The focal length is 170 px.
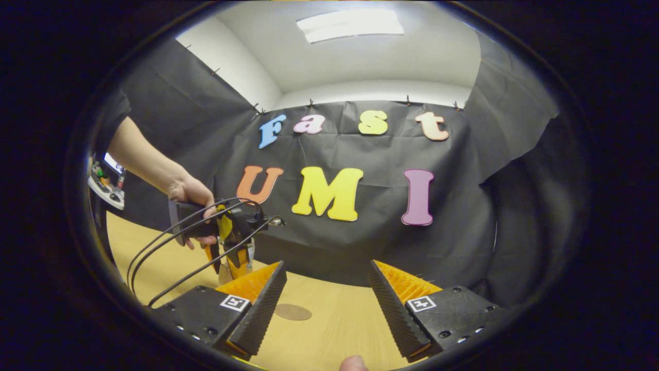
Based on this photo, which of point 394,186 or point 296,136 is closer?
point 394,186

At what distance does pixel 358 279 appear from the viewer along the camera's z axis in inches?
25.97

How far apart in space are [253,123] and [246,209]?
1119 mm

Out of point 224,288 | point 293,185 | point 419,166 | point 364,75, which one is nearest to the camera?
point 224,288

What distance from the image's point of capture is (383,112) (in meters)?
1.03

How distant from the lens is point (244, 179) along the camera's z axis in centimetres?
111.2

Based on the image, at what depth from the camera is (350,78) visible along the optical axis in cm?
198.8

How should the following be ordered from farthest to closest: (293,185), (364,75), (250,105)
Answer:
(364,75)
(250,105)
(293,185)

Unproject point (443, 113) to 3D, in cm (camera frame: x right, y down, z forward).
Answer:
(79.8, -61.9, 82.9)

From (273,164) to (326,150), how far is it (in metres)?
0.40

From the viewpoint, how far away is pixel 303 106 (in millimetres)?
1351

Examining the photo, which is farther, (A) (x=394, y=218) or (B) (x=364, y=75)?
(B) (x=364, y=75)

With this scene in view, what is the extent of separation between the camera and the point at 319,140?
1.09m

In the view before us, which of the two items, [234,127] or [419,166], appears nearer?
[419,166]

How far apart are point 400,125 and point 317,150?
59.0 cm

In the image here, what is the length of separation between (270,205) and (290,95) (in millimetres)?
2444

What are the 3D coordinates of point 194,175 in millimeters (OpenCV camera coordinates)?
(-1138, -136, 998)

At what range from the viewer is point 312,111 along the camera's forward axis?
1269 millimetres

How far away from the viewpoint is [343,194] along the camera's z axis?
866 mm

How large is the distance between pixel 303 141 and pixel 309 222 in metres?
0.66

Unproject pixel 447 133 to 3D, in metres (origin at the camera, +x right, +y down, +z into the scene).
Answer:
(0.721, -0.395, 0.765)

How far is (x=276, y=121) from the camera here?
136.6 centimetres

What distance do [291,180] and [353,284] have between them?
2.512 feet
